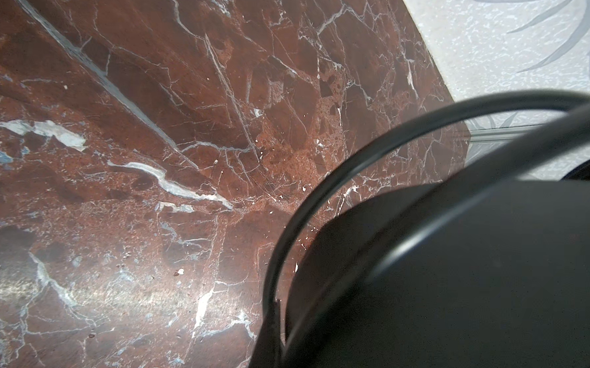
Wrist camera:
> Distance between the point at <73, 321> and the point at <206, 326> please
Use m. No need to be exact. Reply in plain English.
It comes to 0.12 meters.
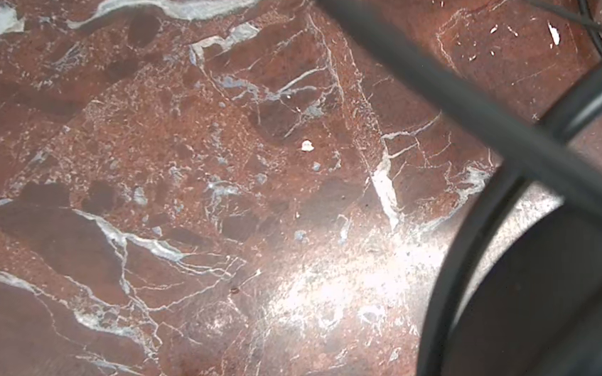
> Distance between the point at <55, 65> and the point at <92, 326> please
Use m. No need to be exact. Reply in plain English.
It comes to 0.13 meters.
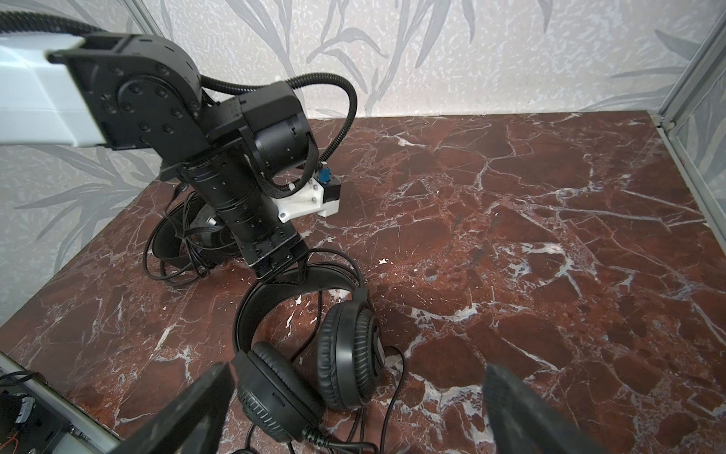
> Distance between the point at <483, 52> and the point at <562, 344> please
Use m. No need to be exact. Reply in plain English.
It comes to 0.52 meters.
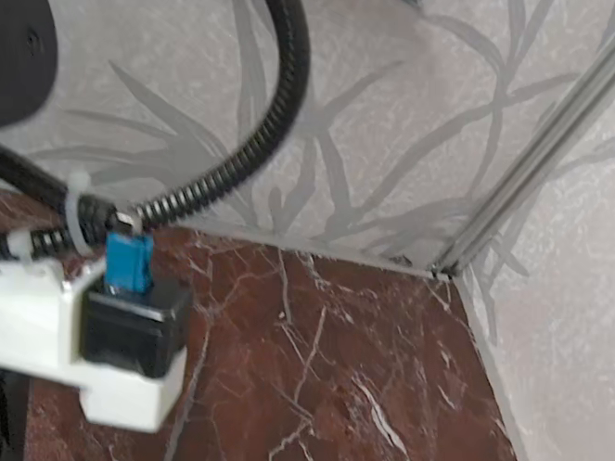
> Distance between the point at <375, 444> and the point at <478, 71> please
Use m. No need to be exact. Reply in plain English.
It comes to 0.42 meters.
